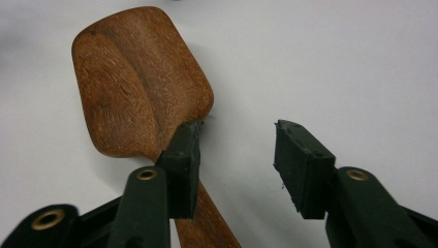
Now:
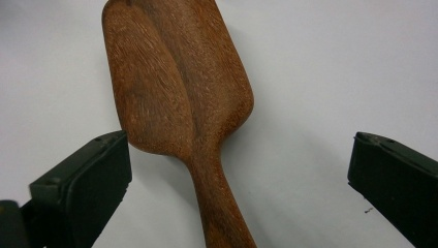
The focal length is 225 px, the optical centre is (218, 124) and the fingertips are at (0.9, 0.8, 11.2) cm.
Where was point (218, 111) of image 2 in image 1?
[177, 106]
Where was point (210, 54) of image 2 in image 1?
[167, 60]
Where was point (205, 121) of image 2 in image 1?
[166, 117]
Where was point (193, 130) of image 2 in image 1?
[156, 127]
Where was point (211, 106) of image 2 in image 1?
[170, 103]
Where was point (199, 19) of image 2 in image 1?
[156, 35]
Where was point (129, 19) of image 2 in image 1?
[94, 45]
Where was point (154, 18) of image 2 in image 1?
[115, 40]
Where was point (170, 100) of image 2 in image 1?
[133, 104]
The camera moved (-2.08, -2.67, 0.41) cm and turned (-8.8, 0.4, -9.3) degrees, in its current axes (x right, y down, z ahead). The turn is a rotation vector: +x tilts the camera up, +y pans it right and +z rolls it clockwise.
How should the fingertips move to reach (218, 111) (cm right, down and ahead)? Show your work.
In image 1: (177, 106)
Lens distortion: small
Corrected for the turn = (177, 106) rotated by (8.8, -0.4, 9.3) degrees = (181, 64)
Parallax in y = 64 - 111 = -47 px
Pixels from centre = 64 - 124 = -60 px
Depth = (focal length * move down - pixels from centre * move ahead) / parallax = (225 * (-2.67) - (-60) * 0.41) / (-47) = (-600.75 - (-24.6)) / (-47) = -576.15 / (-47) = 12.3 cm
Right of the camera = (x - centre x) * depth / focal length = (218 - 218) * 12.3 / 225 = 0.0 cm
Down from the camera = (y - centre y) * depth / focal length = (111 - 124) * 12.3 / 225 = -0.7 cm
Offset = (right, down, depth) - fingertips = (0.0, -0.7, 12.3) - (0.9, 0.8, 11.2) = (-0.9, -1.5, 1.1) cm
Between the fingers? maybe
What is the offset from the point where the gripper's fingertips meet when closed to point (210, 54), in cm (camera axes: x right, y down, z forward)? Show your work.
In image 1: (167, 60)
Lens distortion: small
Corrected for the turn = (167, 60) rotated by (8.8, -0.4, 9.3) degrees = (177, 12)
Parallax in y = 12 - 54 = -42 px
Pixels from centre = 12 - 124 = -112 px
Depth = (focal length * move down - pixels from centre * move ahead) / parallax = (225 * (-2.67) - (-112) * 0.41) / (-42) = (-600.75 - (-45.92)) / (-42) = -554.83 / (-42) = 13.2 cm
Right of the camera = (x - centre x) * depth / focal length = (210 - 218) * 13.2 / 225 = -0.5 cm
Down from the camera = (y - centre y) * depth / focal length = (54 - 124) * 13.2 / 225 = -4.1 cm
Offset = (right, down, depth) - fingertips = (-0.5, -4.1, 13.2) - (0.9, 0.8, 11.2) = (-1.4, -4.9, 2.0) cm
Between the fingers? no
